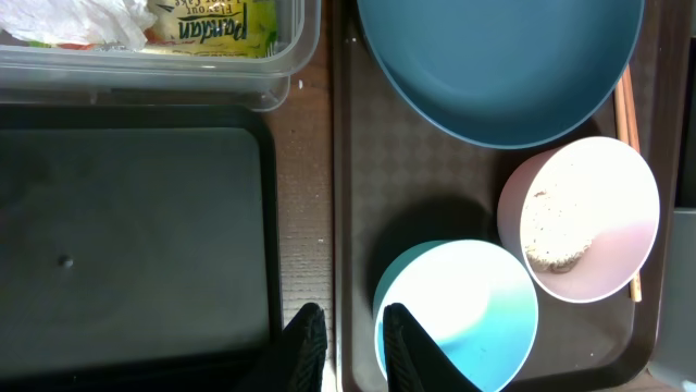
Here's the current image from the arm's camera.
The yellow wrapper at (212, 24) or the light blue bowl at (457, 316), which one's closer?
yellow wrapper
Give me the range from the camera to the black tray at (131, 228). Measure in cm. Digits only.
22.9
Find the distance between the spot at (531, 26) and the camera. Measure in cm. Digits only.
27.2
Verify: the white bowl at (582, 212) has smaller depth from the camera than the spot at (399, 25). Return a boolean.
False
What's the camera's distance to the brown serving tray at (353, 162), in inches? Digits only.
10.1
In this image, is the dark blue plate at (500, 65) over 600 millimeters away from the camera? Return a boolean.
False
